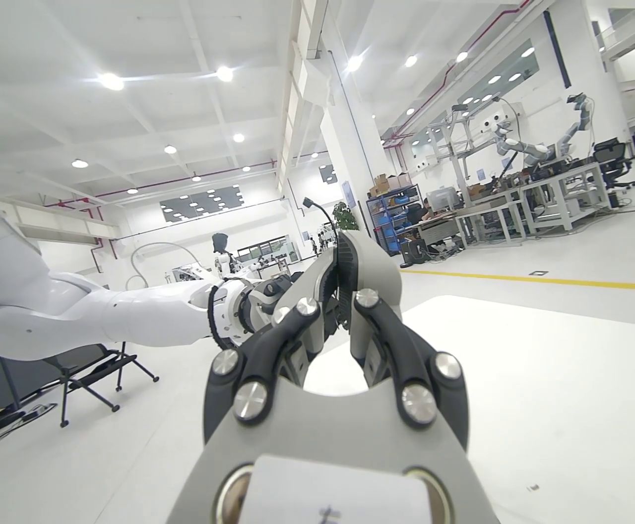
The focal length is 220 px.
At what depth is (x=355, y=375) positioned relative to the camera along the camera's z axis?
506mm

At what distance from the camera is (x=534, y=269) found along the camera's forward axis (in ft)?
7.473

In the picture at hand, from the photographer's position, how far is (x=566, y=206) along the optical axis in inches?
116.19

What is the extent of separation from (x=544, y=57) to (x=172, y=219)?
9720 millimetres

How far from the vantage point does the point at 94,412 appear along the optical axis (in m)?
2.415

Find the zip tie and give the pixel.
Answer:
[309,202]

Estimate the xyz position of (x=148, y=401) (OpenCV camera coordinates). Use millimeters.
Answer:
(-1894, 1576, 2230)

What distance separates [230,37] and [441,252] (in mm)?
4941

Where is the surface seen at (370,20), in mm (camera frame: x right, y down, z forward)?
(593, -3934, 3877)

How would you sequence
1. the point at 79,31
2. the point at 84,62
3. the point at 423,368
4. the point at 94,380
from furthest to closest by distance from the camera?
the point at 84,62, the point at 79,31, the point at 94,380, the point at 423,368

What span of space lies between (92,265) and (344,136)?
24.253 ft

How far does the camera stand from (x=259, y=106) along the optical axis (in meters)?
5.050

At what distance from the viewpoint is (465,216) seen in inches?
147.46

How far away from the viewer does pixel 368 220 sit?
4.464m

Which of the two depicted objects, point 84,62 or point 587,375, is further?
point 84,62

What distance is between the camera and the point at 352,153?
4377mm

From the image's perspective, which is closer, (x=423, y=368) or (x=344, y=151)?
(x=423, y=368)

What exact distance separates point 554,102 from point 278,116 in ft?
19.014
